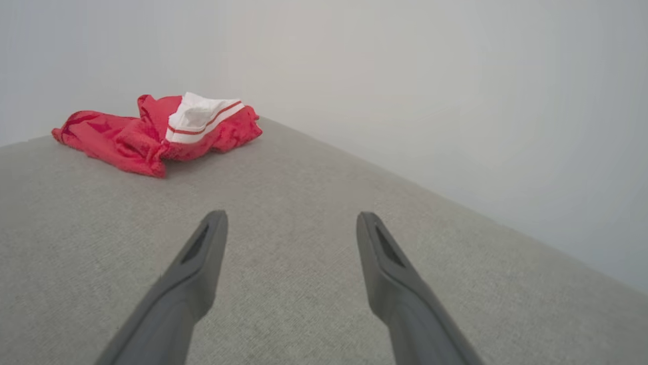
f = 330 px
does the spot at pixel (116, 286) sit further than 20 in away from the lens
No

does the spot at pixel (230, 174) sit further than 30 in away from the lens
No

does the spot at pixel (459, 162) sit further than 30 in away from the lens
No

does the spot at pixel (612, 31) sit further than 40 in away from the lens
No

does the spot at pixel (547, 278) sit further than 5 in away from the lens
Yes

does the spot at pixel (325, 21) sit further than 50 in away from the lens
No

